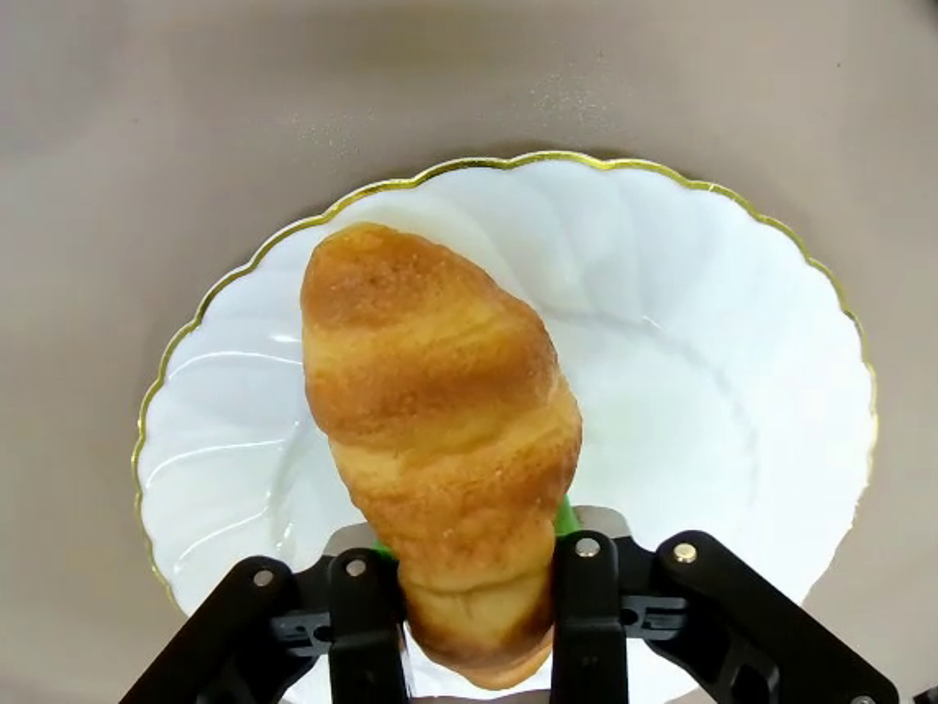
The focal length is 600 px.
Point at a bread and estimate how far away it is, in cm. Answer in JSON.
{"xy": [443, 424], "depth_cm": 10.4}
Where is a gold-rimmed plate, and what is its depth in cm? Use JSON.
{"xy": [714, 358], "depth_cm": 13.9}
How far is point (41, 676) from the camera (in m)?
0.23
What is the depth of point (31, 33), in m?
0.11
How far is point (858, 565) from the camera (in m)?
0.19
